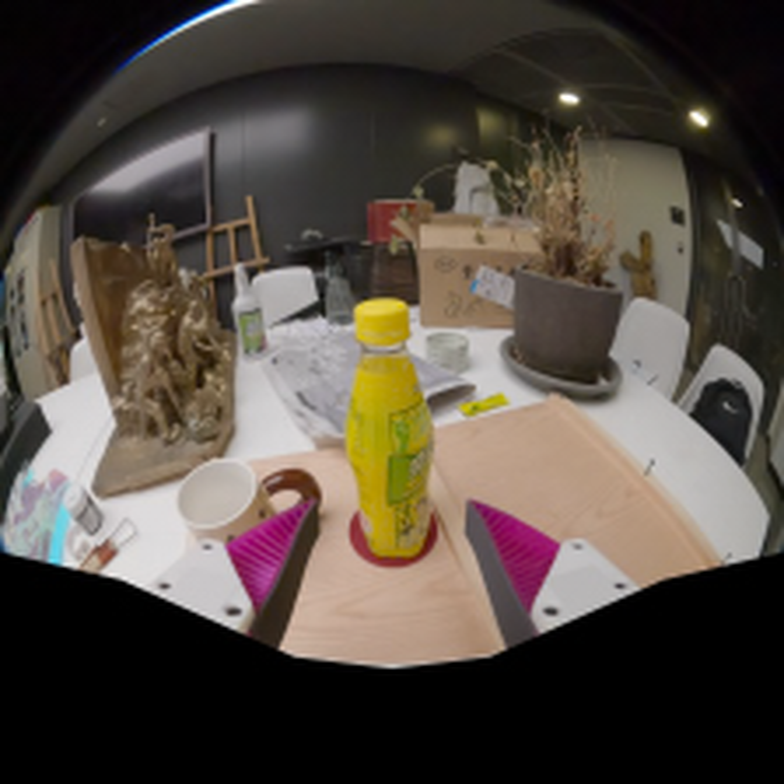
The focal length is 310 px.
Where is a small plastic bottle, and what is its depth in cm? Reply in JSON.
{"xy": [386, 421], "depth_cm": 18.0}
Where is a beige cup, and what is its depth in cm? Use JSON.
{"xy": [218, 498], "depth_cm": 26.0}
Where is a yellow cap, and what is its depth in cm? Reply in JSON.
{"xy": [379, 323], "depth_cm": 15.8}
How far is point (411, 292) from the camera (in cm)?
183.4
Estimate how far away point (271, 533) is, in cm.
11.6
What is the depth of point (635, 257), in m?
2.295
